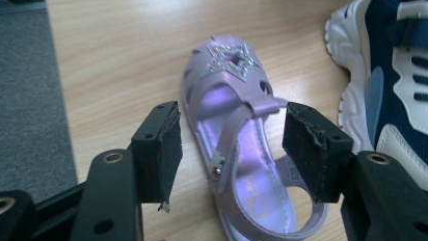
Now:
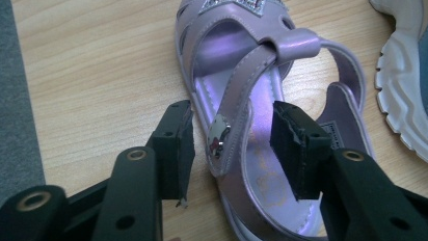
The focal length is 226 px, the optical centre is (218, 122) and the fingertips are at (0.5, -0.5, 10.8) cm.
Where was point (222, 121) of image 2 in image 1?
[219, 155]
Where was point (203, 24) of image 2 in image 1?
[204, 84]
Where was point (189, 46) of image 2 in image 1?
[194, 98]
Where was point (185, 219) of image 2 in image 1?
[184, 234]
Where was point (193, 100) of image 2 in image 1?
[196, 137]
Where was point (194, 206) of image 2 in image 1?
[195, 222]
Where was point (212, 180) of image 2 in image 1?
[212, 201]
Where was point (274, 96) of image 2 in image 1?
[258, 134]
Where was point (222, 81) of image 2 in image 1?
[219, 124]
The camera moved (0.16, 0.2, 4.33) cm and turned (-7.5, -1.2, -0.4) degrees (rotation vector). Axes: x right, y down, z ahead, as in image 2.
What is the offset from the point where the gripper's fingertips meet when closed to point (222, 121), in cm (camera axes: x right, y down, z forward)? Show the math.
In image 1: (219, 155)
Lens distortion: small
With the camera's turn undone = (219, 155) rotated by (7.5, 1.2, 0.4) degrees = (224, 125)
Parallax in y = 125 − 121 = 4 px, too small to triangulate
Estimated depth ≈ 8.8 cm
Right of the camera = (x − centre x) × depth / focal length = (222 − 218) × 8.8 / 226 = 0.2 cm
Down from the camera = (y − centre y) × depth / focal length = (121 − 122) × 8.8 / 226 = 0.0 cm
Offset = (right, down, depth) − fingertips = (0.2, 0.0, 8.8) − (0.5, -0.5, 10.8) = (-0.3, 0.5, -2.0) cm
Between the fingers? yes
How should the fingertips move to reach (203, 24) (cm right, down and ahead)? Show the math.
In image 1: (204, 84)
Lens distortion: small
With the camera's turn undone = (204, 84) rotated by (7.5, 1.2, 0.4) degrees = (209, 53)
Parallax in y = 53 − 24 = 29 px
Pixels from centre = 53 − 122 = -69 px
Depth = (focal length × move down − pixels from centre × move ahead) / parallax = (226 × 0.2 − (-69) × 4.33) / 29 = (45.2 − (-298.77)) / 29 = 343.97 / 29 = 11.9 cm
Right of the camera = (x − centre x) × depth / focal length = (203 − 218) × 11.9 / 226 = -0.8 cm
Down from the camera = (y − centre y) × depth / focal length = (24 − 122) × 11.9 / 226 = -5.2 cm
Offset = (right, down, depth) − fingertips = (-0.8, -5.2, 11.9) − (0.5, -0.5, 10.8) = (-1.3, -4.7, 1.1) cm
Between the fingers? no
